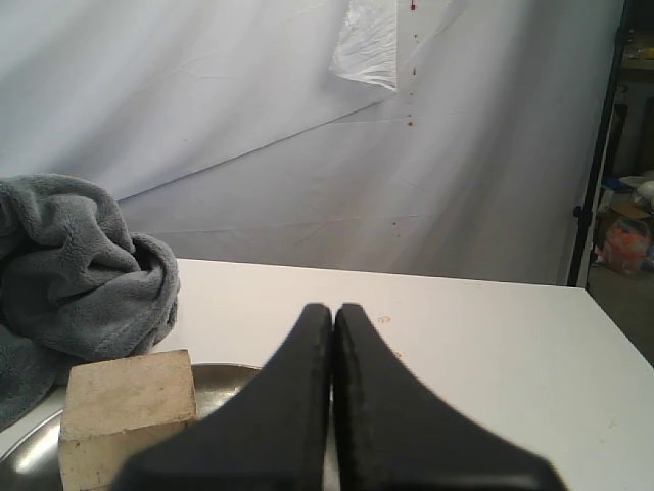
pixel <288, 253> depth (centimetres)	129.1
lens-to-pixel <565, 21> distance (centimetres)	114.4
depth of pixel <373, 105> (centimetres)	118.6
pixel <565, 21> ↔ pixel <594, 108> distance (centimetres)	21.3
pixel <147, 275> distance from lens (centimetres)	50.0
pixel <291, 158> depth (from camera) (centimetres)	121.1
distance from camera to pixel <594, 108> (centimetres)	120.1
